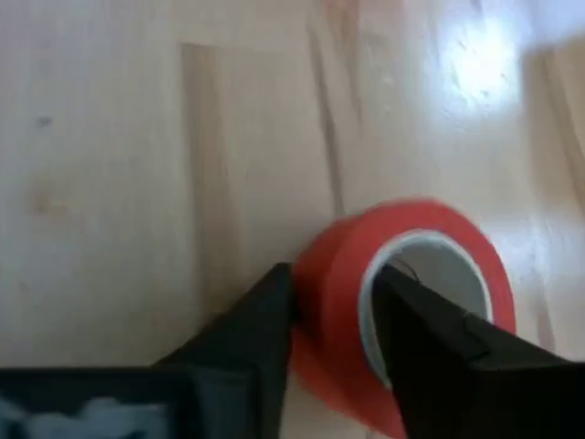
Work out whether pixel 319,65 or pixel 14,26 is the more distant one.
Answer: Of the two, pixel 319,65 and pixel 14,26, the farther is pixel 319,65.
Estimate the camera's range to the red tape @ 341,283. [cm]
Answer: The distance between the lens and the red tape @ 341,283 is 9.4 cm.
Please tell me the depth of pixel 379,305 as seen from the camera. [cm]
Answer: The range from the camera to pixel 379,305 is 9.6 cm.
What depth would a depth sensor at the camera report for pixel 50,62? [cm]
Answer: Relative to the camera, pixel 50,62 sits at a depth of 9.9 cm.
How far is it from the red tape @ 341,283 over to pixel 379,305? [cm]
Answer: A string stretched from the red tape @ 341,283 to pixel 379,305 would measure 1.1 cm.
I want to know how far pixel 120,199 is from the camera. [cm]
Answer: The estimated depth of pixel 120,199 from the camera is 10.0 cm.
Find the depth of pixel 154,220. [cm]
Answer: The distance from the camera to pixel 154,220 is 10.2 cm.
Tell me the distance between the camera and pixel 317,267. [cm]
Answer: The distance from the camera to pixel 317,267 comes out to 9.9 cm.
